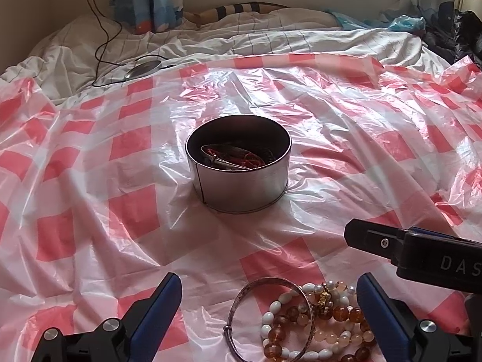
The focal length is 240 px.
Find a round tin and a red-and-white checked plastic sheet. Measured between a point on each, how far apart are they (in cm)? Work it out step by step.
Round tin: at (242, 187), depth: about 19.9 cm
Red-and-white checked plastic sheet: at (75, 175), depth: about 21.6 cm
Gap in the image plane: about 21.0 cm
Depth gap = 21.6 - 19.9 = 1.7 cm
Distance = sqrt(gap in the image plane^2 + depth gap^2) = sqrt(21.0^2 + 1.7^2) = 21.1 cm
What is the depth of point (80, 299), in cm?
15.2
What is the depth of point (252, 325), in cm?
15.8
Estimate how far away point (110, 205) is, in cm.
21.1
